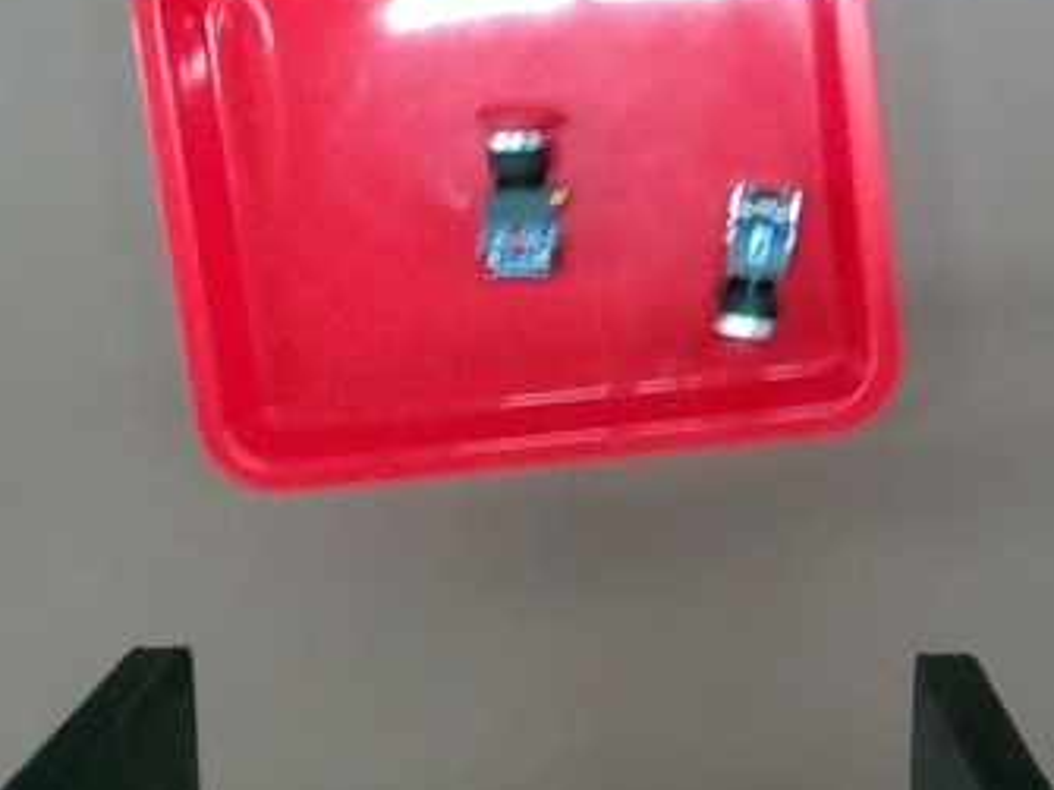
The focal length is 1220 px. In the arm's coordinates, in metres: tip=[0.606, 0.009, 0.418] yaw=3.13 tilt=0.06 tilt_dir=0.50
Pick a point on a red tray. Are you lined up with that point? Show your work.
Red tray: at (671, 14)
Spot straight below the gripper: (661, 244)
Offset right in the picture ≈ 0.007 m
Offset up in the picture ≈ 0.108 m
Picture right, in the arm's axes = (cos(yaw), sin(yaw)) = (cos(3.13), sin(3.13)) = (-1.000, 0.012)
Picture up, in the arm's axes = (-sin(yaw), cos(yaw)) = (-0.012, -1.000)
Move = offset right × picture right + offset up × picture up = 0.007 × (-1.000, 0.012) + 0.108 × (-0.012, -1.000) = (-0.008, -0.108) m
Goal = tip + move = (0.606, 0.009) + (-0.008, -0.108) = (0.598, -0.099) m
Length of the move = √((-0.008)² + (-0.108)²) = 0.108 m
Lined up (within 0.02 m)? 0.108 ≥ 0.02, so no
